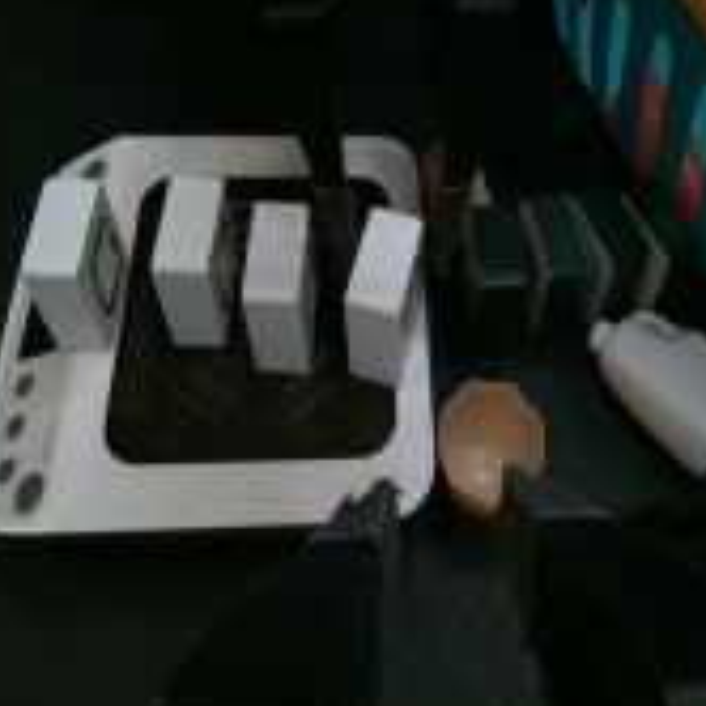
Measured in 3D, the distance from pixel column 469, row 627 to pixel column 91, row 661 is 146 mm.
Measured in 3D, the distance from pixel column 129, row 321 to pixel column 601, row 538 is 230 mm.
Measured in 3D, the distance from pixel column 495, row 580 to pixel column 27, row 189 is 280 mm.
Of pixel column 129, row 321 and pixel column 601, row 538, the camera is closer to pixel column 601, row 538.
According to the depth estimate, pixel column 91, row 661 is 258 mm from the camera.
